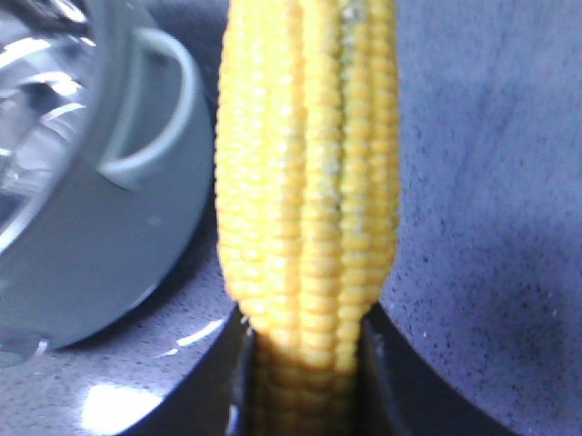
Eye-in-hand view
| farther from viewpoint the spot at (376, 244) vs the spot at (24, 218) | spot at (24, 218) |
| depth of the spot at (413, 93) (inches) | 12.3 |
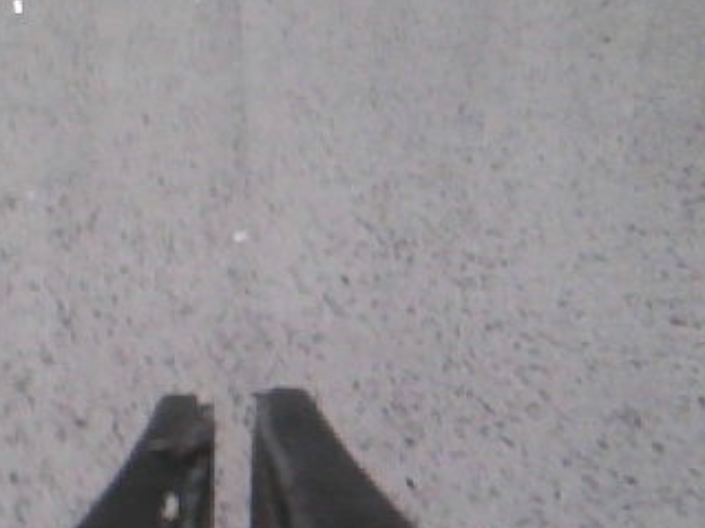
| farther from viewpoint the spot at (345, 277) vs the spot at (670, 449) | spot at (345, 277) |
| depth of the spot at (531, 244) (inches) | 11.4 |
